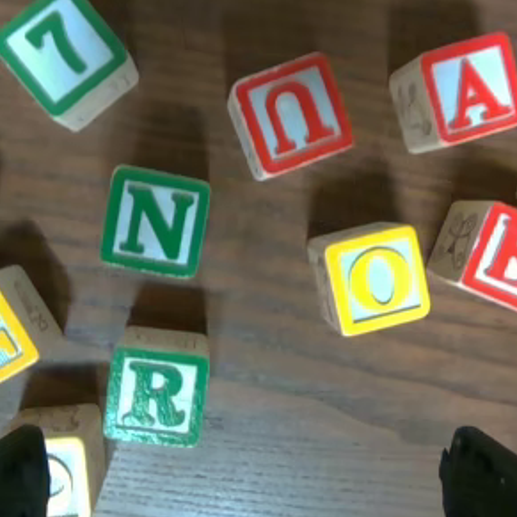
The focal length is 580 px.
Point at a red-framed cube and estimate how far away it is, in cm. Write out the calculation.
Location: (286, 107)
Edges: (238, 135), (339, 98)
Apparent span = sqrt((339 - 238)**2 + (135 - 98)**2) = 108 px
Real span ~ 3.3 cm
Distance = focal length * real span / apparent span = 580 * 3.3 / 108 = 17.7 cm
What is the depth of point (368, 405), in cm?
21.5
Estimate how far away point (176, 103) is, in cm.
20.1
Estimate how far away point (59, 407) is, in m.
0.205
